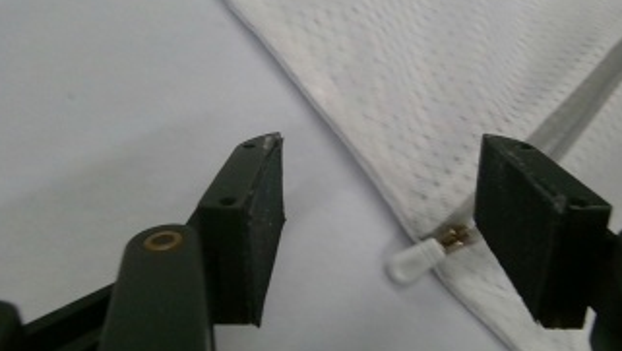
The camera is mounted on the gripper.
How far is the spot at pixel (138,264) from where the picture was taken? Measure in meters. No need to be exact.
The spot at pixel (138,264) sits about 0.07 meters away.

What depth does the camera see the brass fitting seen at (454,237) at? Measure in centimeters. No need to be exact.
I'd say 16 centimeters.

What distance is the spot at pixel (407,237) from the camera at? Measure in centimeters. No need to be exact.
Looks like 15 centimeters.

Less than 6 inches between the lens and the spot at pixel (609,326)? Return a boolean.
true

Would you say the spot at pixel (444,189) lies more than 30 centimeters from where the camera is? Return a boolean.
false

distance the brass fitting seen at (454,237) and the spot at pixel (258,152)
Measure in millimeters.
Approximately 93 millimeters.

